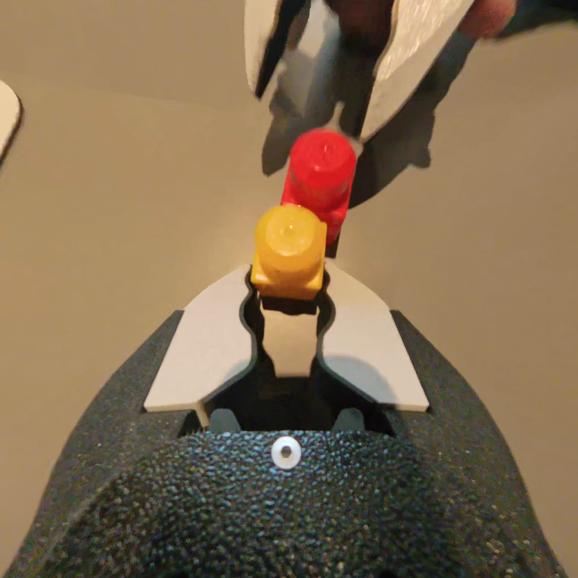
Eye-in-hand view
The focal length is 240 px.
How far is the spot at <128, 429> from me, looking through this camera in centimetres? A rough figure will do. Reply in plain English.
Depth: 6 cm.
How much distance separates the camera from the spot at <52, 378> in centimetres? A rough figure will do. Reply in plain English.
It's about 13 cm away.
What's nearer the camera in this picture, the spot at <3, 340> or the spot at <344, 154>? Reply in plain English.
That would be the spot at <344, 154>.
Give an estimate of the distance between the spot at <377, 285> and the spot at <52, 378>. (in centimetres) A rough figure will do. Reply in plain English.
approx 19 cm
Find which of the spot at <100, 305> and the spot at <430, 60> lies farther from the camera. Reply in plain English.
The spot at <100, 305> is farther.
